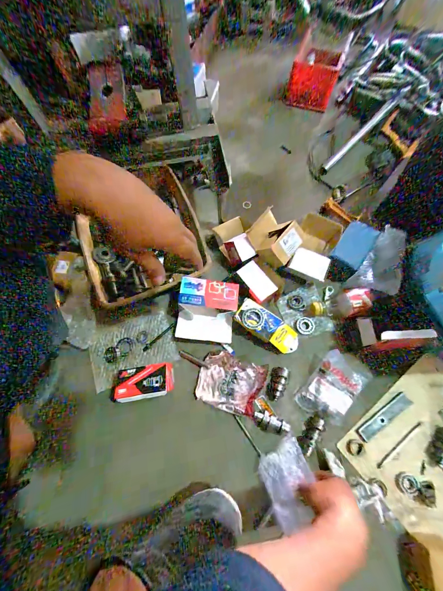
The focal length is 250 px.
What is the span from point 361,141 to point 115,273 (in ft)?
2.58

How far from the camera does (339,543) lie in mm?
301

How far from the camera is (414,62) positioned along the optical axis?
2.423ft

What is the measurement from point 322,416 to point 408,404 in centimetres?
17.7

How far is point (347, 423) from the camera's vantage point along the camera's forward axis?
50.0 cm

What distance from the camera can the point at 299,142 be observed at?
76.7 centimetres

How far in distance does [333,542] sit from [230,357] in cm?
31.5

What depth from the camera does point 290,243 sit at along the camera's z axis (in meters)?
0.54

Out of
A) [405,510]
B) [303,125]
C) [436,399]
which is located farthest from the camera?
[303,125]

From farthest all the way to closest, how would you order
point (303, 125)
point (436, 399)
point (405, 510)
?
point (303, 125)
point (436, 399)
point (405, 510)

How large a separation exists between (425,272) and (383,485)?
0.40 meters

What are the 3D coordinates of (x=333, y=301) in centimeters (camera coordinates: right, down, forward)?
(25.3, 1.4, 55.6)

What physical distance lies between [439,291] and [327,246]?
0.24 m

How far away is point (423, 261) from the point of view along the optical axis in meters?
0.45

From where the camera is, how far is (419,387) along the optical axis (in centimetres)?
52.2

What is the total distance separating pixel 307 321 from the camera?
568mm

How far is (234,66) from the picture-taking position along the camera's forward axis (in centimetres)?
35.6

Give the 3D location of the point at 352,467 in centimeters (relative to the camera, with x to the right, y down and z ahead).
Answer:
(24.8, 32.6, 46.8)

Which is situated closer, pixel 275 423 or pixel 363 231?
pixel 275 423

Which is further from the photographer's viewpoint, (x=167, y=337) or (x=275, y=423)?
(x=167, y=337)

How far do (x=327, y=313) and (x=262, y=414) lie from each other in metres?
0.27

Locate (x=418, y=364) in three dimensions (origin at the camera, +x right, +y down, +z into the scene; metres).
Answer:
(0.421, 0.146, 0.527)

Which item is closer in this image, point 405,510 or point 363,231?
point 405,510
